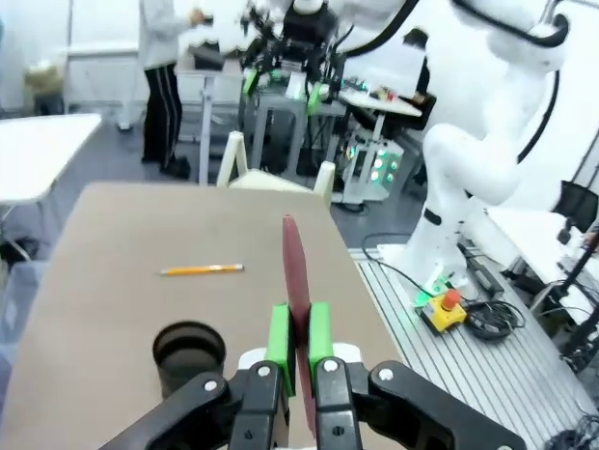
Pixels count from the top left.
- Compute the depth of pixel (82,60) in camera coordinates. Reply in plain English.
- Close to 300.8 centimetres.
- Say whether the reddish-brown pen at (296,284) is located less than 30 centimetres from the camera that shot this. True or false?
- True
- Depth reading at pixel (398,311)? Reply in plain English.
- The depth is 80.0 centimetres.
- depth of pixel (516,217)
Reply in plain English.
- Somewhere near 116.8 centimetres.
